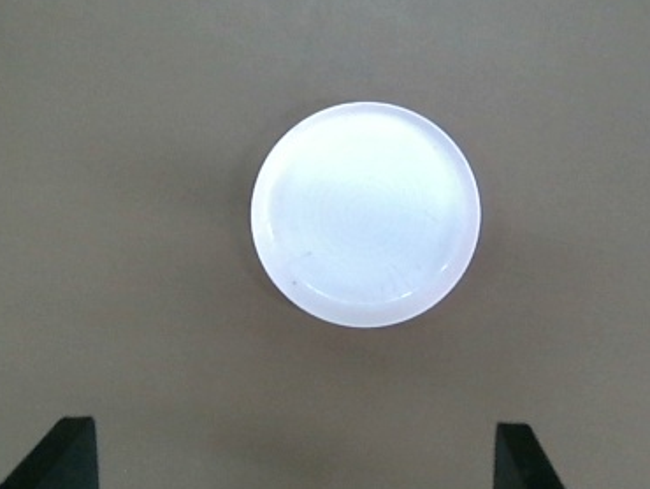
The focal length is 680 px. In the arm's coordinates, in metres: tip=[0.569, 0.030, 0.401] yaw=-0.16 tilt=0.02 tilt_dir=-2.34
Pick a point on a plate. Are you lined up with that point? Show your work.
Plate: at (364, 213)
Going straight down, the gripper lands at: (334, 201)
Gap right in the image ≈ 0.025 m
Gap up in the image ≈ -0.011 m
Image right, in the arm's axes = (cos(yaw), sin(yaw)) = (cos(-0.16), sin(-0.16)) = (0.987, -0.159)
Image up, in the arm's axes = (-sin(yaw), cos(yaw)) = (0.159, 0.987)
Move = gap right * image right + gap up * image up = 0.025 * (0.987, -0.159) + (-0.011) * (0.159, 0.987) = (0.023, -0.015) m
New position = tip + move = (0.569, 0.030) + (0.023, -0.015) = (0.592, 0.015) m
Distance to move = sqrt(0.023^2 + (-0.015)^2) = 0.027 m
Lined up (within 0.02 m)? 0.027 >= 0.02, so no
